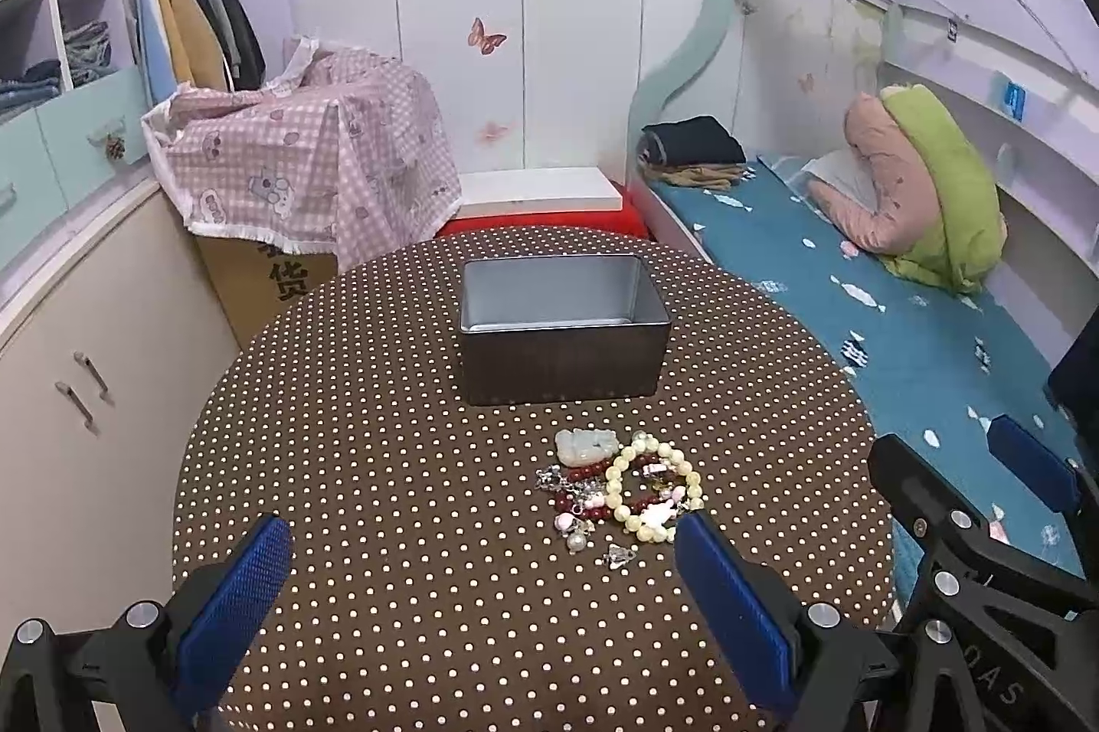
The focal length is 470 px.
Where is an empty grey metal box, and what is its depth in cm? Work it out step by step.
Location: (560, 338)
Opposite edges: (456, 334), (671, 322)
Apparent size = √((671 − 456)² + (334 − 322)²) = 215 px
Physical size ≈ 14.4 cm
Depth = focal length × physical size / apparent size = 470 × 14.4 / 215 = 31.5 cm
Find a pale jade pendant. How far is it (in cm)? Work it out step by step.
Location: (584, 446)
Opposite edges: (556, 450), (621, 446)
Apparent size = √((621 − 556)² + (450 − 446)²) = 65 px
Physical size ≈ 4.4 cm
Depth = focal length × physical size / apparent size = 470 × 4.4 / 65 = 31.8 cm
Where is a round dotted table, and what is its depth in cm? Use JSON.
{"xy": [372, 483], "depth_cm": 30.7}
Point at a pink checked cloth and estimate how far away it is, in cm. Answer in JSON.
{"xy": [311, 177], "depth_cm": 82.0}
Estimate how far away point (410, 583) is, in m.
0.257
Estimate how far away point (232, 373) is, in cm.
39.8
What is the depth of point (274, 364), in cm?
40.4
